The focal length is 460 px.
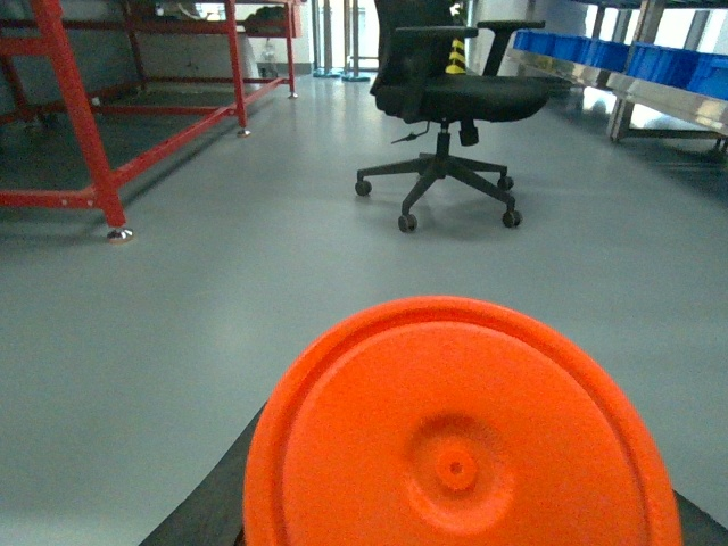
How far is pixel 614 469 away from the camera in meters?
0.06

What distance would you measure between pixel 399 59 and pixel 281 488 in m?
1.61

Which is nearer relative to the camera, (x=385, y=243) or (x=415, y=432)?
(x=415, y=432)

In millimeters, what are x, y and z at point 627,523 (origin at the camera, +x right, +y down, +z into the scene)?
(35, 33, 63)

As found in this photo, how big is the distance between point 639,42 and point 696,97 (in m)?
0.65

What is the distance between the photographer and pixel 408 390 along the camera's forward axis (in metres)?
0.07

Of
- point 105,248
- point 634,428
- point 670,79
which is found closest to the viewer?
point 634,428

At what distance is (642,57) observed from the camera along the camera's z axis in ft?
7.19

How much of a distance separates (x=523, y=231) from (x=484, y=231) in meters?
0.14

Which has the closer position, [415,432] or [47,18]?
[415,432]

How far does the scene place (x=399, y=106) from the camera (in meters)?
1.47

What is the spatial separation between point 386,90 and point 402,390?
1.56 m

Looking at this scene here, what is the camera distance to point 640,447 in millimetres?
65

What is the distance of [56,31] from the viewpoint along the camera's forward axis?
3.749ft

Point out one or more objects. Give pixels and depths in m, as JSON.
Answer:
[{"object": "orange round lid", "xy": [461, 438], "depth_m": 0.068}]

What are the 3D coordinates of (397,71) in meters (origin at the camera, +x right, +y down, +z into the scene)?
(0.082, -0.706, 1.502)

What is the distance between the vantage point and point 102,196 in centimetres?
137.4

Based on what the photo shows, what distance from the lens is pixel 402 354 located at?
69 millimetres
